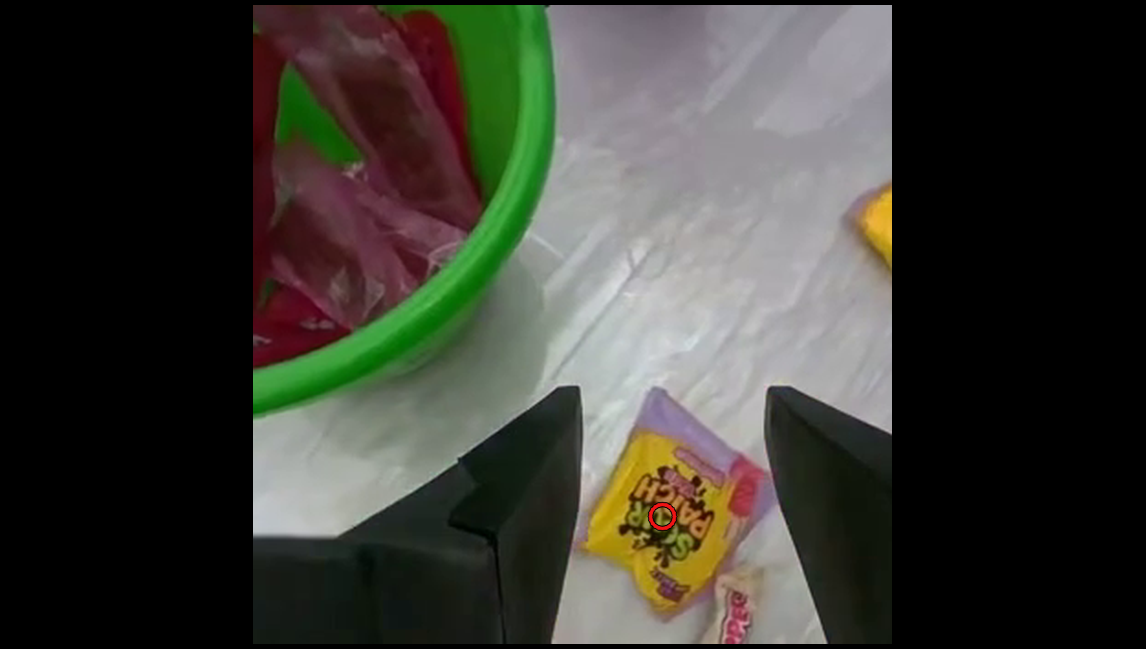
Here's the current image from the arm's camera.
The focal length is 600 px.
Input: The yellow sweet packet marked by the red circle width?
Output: about 60mm
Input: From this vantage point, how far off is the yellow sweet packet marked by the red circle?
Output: about 238mm
